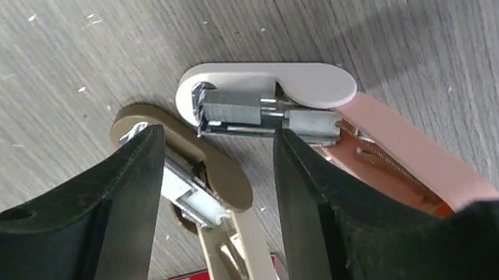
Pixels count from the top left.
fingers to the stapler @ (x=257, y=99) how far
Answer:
2.1 centimeters.
